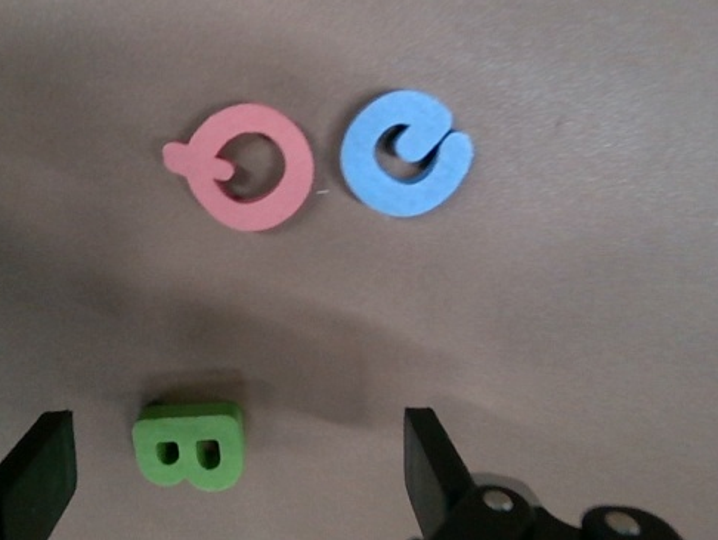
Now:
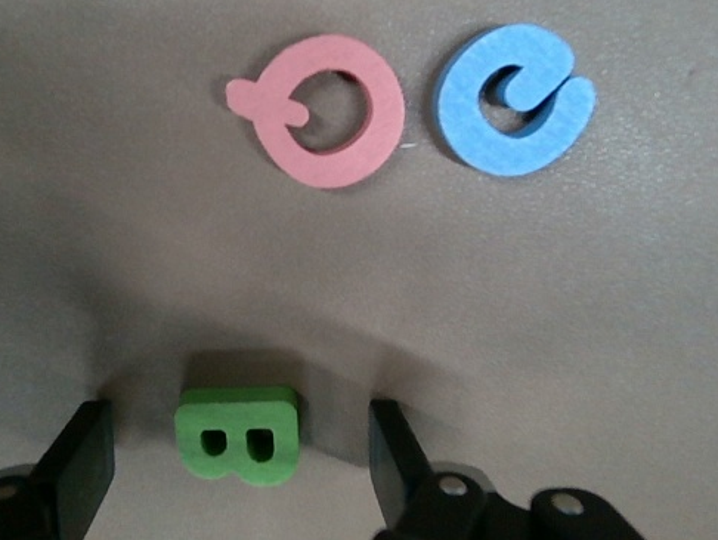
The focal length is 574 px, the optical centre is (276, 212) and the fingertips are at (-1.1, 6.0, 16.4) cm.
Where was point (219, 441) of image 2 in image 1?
[173, 451]
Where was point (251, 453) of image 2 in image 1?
[201, 461]
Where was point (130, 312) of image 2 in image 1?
[93, 341]
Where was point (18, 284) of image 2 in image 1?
out of view
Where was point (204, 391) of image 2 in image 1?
[158, 407]
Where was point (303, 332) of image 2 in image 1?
[244, 353]
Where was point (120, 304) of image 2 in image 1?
[84, 334]
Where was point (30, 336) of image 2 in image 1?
[8, 364]
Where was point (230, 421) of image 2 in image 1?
[181, 433]
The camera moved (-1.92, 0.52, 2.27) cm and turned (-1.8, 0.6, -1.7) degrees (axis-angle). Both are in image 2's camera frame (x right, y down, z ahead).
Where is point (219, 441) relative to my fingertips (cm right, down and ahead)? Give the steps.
Match in image 1: (173, 451)
Lens distortion: small
Corrected for the turn = (173, 451) rotated by (1.8, -0.6, 1.7) degrees = (161, 427)
Shift in x = 161 − 219 = -58 px
Pixels from centre = 161 − 276 = -115 px
Depth = (focal length × move right − pixels from centre × move ahead) / shift = (574 × (-1.92) − (-115) × 2.27) / (-58) = (-1102.08 − (-261.05)) / (-58) = -841.03 / (-58) = 14.5 cm
Right of the camera = (x − centre x) × depth / focal length = (219 − 276) × 14.5 / 574 = -1.4 cm
Down from the camera = (y − centre y) × depth / focal length = (441 − 212) × 14.5 / 574 = 5.8 cm
From the fingertips = (right, down, depth) − fingertips = (-1.4, 5.8, 14.5) − (-1.1, 6.0, 16.4) = (-0.3, -0.2, -1.9) cm
Would closing now pinch that exact spot? yes
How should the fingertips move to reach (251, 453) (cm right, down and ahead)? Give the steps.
Match in image 1: (201, 461)
Lens distortion: small
Corrected for the turn = (201, 461) rotated by (1.8, -0.6, 1.7) degrees = (189, 438)
Shift in x = 189 − 251 = -62 px
Pixels from centre = 189 − 276 = -87 px
Depth = (focal length × move right − pixels from centre × move ahead) / shift = (574 × (-1.92) − (-87) × 2.27) / (-62) = (-1102.08 − (-197.49)) / (-62) = -904.59 / (-62) = 14.6 cm
Right of the camera = (x − centre x) × depth / focal length = (251 − 276) × 14.6 / 574 = -0.6 cm
Down from the camera = (y − centre y) × depth / focal length = (453 − 212) × 14.6 / 574 = 6.1 cm
From the fingertips = (right, down, depth) − fingertips = (-0.6, 6.1, 14.6) − (-1.1, 6.0, 16.4) = (0.5, 0.1, -1.8) cm
Would closing now pinch that exact spot? yes
